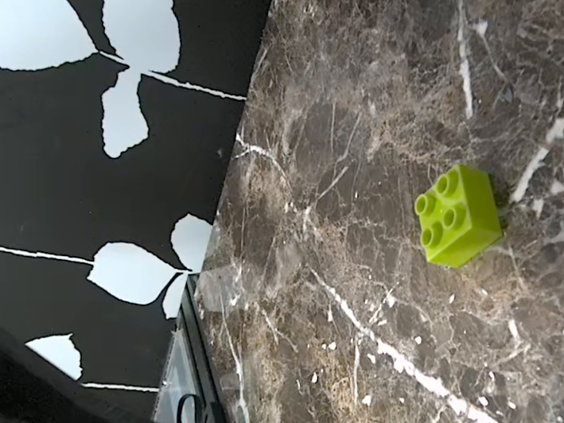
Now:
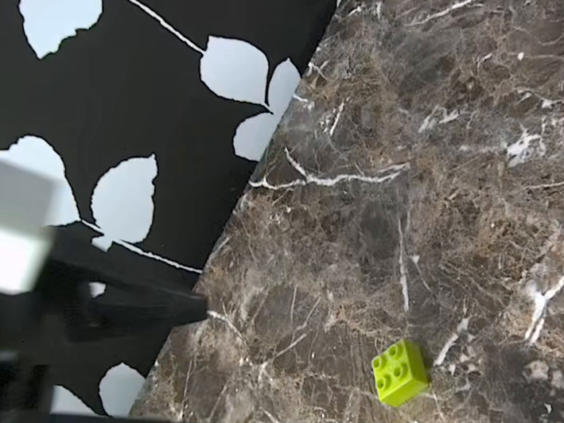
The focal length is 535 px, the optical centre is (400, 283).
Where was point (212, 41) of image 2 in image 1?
out of view
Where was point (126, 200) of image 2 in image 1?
[144, 18]
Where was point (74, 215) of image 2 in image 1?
[89, 46]
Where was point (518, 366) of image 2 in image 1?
out of view
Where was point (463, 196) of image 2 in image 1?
out of view
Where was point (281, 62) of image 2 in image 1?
out of view
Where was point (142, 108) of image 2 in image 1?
out of view
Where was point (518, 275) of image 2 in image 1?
out of view
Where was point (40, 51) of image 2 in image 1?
out of view
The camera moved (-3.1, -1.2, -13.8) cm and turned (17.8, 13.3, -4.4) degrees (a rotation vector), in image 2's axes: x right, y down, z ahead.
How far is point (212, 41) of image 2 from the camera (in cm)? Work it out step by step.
In image 1: out of view, so can't triangulate
Depth ≈ 66.2 cm
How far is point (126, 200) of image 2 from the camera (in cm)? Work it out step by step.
In image 1: (144, 18)
Lens distortion: small, but non-square pixels can throw off triangulation
Depth ≈ 65.9 cm
